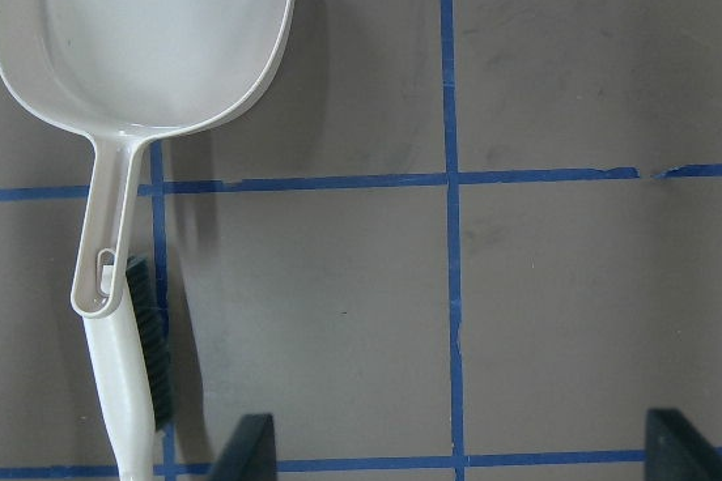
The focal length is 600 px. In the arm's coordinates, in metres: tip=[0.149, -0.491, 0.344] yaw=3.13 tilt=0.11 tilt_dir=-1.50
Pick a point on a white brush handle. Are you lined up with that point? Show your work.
White brush handle: pixel (114, 343)
Spot straight below the gripper: (433, 282)
Offset right in the image: about -0.242 m
Offset up in the image: about -0.036 m
Image right, in the arm's axes = (cos(yaw), sin(yaw)) = (cos(3.13), sin(3.13)) = (-1.000, 0.012)
Image up, in the arm's axes = (-sin(yaw), cos(yaw)) = (-0.012, -1.000)
Move = offset right * image right + offset up * image up = -0.242 * (-1.000, 0.012) + (-0.036) * (-0.012, -1.000) = (0.242, 0.033) m
Goal = tip + move = (0.149, -0.491) + (0.242, 0.033) = (0.391, -0.458) m
Distance to move = sqrt(0.242^2 + 0.033^2) = 0.244 m
Lined up (within 0.02 m)? 0.244 >= 0.02, so no
